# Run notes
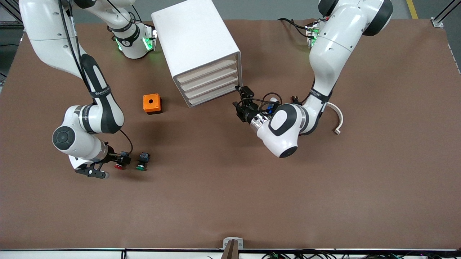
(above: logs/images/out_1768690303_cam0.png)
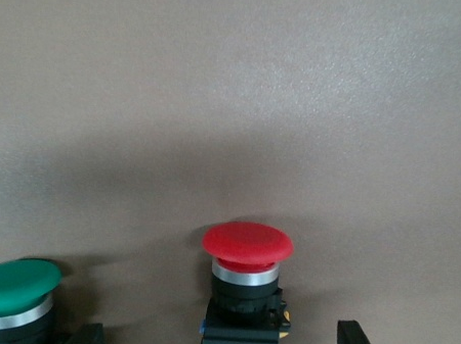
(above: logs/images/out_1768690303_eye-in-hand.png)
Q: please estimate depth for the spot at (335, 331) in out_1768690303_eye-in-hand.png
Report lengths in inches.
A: roughly 7.7 in
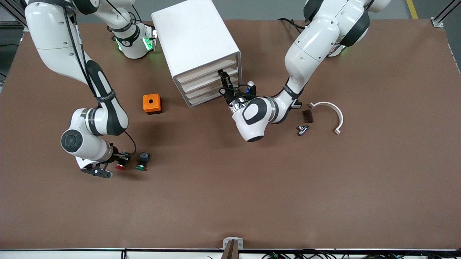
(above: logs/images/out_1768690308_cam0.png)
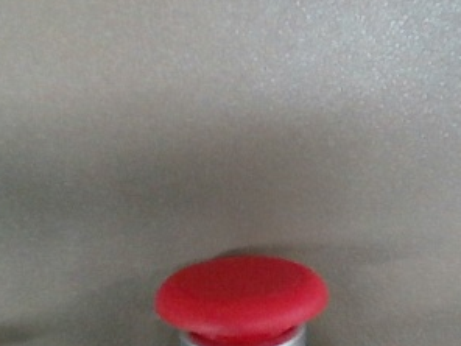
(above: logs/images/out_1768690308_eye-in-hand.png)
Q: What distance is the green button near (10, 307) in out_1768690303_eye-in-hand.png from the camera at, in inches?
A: roughly 6.6 in
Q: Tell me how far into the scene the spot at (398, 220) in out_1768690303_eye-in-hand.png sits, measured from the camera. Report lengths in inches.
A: roughly 7.3 in
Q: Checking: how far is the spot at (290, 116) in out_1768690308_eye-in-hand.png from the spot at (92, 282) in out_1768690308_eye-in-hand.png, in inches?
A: roughly 2.7 in
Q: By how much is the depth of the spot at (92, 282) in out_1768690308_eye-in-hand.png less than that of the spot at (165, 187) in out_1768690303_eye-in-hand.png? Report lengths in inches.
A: 1.0 in
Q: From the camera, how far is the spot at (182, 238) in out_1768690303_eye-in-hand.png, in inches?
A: roughly 7.5 in
